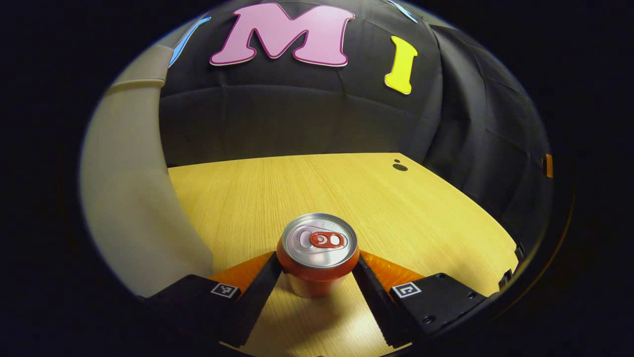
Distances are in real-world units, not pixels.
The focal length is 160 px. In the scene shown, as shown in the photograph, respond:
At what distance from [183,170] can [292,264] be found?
49.6 cm

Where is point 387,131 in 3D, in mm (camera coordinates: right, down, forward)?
(268, -230, 534)

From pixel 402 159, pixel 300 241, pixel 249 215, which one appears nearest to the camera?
pixel 300 241

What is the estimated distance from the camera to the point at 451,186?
1.412 ft

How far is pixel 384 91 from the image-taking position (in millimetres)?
408

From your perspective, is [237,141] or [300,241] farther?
[237,141]

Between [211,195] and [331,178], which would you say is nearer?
[211,195]

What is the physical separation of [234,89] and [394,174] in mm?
538

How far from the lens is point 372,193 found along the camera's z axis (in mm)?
363

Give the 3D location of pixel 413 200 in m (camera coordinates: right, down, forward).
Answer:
(0.246, 0.046, 0.350)

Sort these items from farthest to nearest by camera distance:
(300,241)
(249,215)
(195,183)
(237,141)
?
(237,141) → (195,183) → (249,215) → (300,241)

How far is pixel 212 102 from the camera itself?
0.956 ft

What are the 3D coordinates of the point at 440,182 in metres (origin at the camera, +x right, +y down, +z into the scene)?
(0.450, -0.008, 0.449)

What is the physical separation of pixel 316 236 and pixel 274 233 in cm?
15.3

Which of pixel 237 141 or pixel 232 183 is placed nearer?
pixel 232 183

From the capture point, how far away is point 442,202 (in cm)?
34.7

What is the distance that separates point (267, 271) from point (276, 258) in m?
0.02

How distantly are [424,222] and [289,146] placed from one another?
17.30 inches

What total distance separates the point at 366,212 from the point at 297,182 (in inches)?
7.01

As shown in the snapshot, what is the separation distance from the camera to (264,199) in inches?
12.21

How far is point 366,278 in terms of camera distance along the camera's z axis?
9.6cm

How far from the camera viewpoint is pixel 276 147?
1.511 feet

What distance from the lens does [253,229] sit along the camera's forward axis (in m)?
0.24
